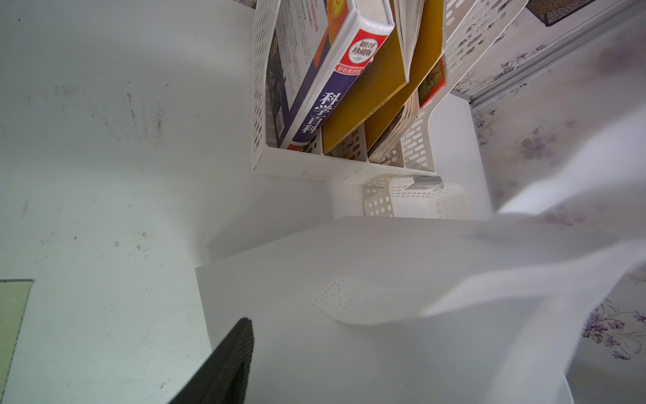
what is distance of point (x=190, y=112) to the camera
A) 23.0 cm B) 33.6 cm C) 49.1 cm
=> B) 33.6 cm
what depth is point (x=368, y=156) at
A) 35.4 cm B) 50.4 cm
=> A) 35.4 cm
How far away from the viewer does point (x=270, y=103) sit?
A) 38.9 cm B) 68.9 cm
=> A) 38.9 cm
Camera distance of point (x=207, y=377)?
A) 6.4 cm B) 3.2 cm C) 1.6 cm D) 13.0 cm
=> A) 6.4 cm
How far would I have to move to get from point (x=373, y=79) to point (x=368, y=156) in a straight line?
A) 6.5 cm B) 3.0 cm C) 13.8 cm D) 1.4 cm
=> C) 13.8 cm
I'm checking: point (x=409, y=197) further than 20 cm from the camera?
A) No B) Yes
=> B) Yes
